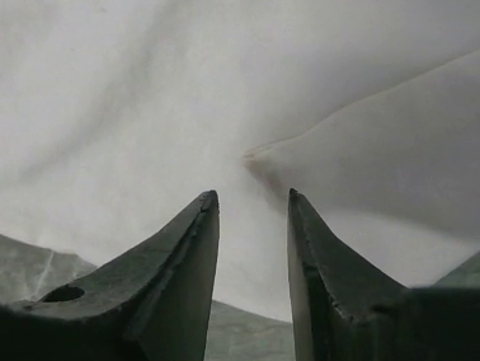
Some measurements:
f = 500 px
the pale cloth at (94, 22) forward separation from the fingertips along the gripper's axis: 4.5 cm
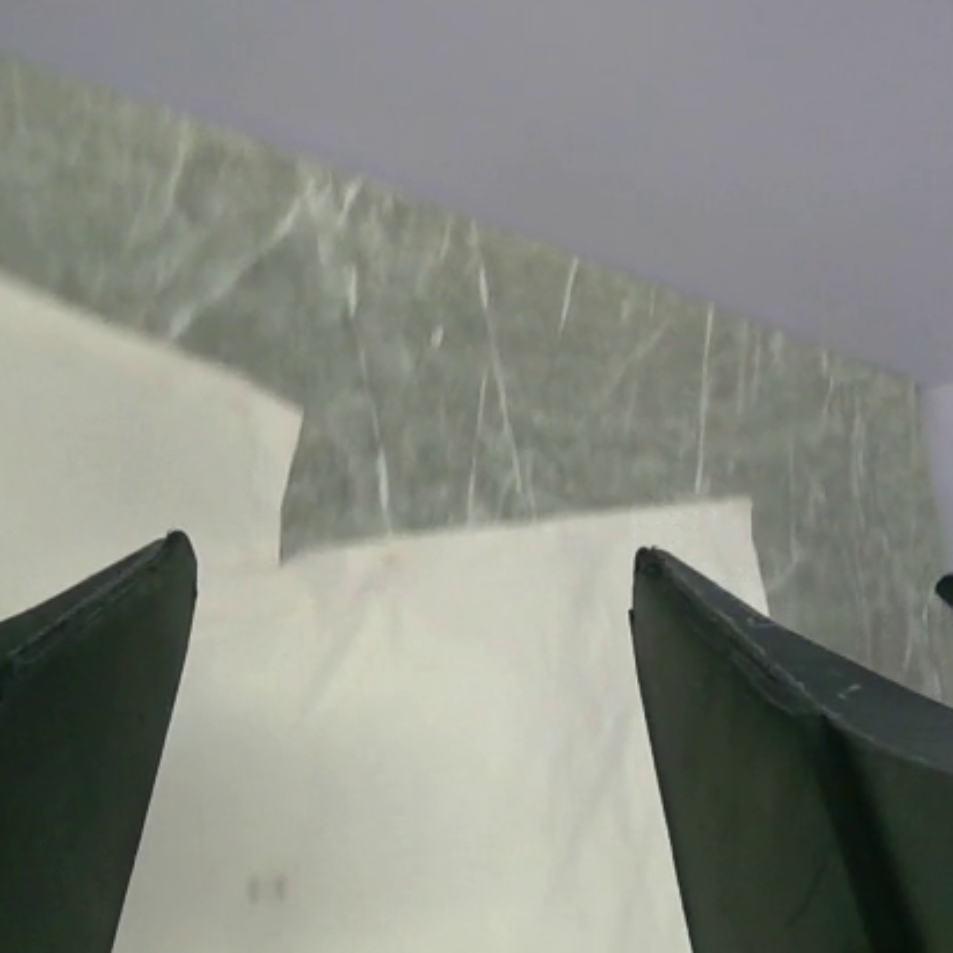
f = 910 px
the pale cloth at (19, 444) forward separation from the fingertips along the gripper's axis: 16.8 cm
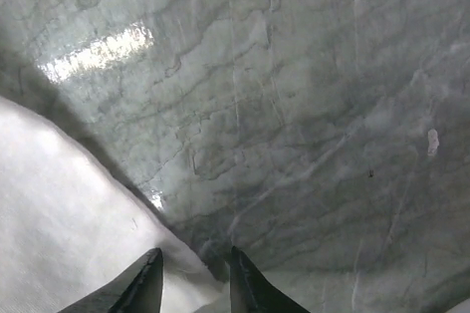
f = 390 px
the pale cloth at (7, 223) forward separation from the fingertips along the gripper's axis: 0.6 cm
